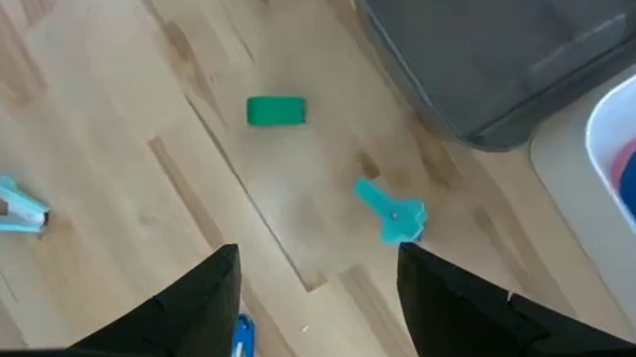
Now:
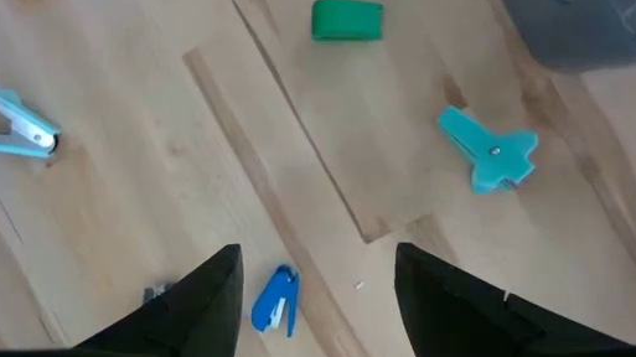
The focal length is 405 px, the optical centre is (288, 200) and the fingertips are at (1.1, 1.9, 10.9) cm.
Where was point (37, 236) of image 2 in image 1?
[32, 299]
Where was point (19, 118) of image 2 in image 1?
[14, 201]
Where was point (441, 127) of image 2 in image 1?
[356, 194]
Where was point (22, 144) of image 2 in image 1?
[18, 222]
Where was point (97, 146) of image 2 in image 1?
[81, 220]
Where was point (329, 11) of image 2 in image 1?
[261, 107]
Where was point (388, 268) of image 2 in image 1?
[328, 312]
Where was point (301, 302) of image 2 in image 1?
[257, 345]
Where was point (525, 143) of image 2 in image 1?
[414, 208]
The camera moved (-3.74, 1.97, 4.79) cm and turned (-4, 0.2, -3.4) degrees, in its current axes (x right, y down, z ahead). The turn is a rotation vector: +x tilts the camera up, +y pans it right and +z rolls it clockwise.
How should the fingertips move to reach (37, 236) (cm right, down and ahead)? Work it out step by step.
In image 1: (32, 299)
Lens distortion: small
Without the rotation = (32, 299) rotated by (4, -0.2, 3.4) degrees = (29, 255)
Shift in y = 255 − 236 = 19 px
Pixels from centre = 255 − 200 = 55 px
Depth = (focal length × move down − pixels from centre × move ahead) ÷ shift = (405 × 1.97 − 55 × 4.79) ÷ 19 = (797.85 − 263.45) ÷ 19 = 534.4 ÷ 19 = 28.1 cm
Right of the camera ≈ -17.6 cm
Down from the camera ≈ 2.5 cm
Offset = (right, down, depth) − fingertips = (-17.6, 2.5, 28.1) − (1.1, 1.9, 10.9) = (-18.7, 0.6, 17.2) cm
Would the fingertips close on that exact spot? no
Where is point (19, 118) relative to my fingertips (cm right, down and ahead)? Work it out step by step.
In image 1: (14, 201)
Lens distortion: small
Without the rotation = (14, 201) rotated by (4, -0.2, 3.4) degrees = (12, 156)
Shift in y = 156 − 118 = 38 px
Pixels from centre = 156 − 200 = -44 px
Depth = (focal length × move down − pixels from centre × move ahead) ÷ shift = (405 × 1.97 − (-44) × 4.79) ÷ 38 = (797.85 − (-210.76)) ÷ 38 = 1008.61 ÷ 38 = 26.5 cm
Right of the camera ≈ -17.8 cm
Down from the camera ≈ -5.5 cm
Offset = (right, down, depth) − fingertips = (-17.8, -5.5, 26.5) − (1.1, 1.9, 10.9) = (-18.9, -7.4, 15.6) cm
Would the fingertips close on that exact spot? no
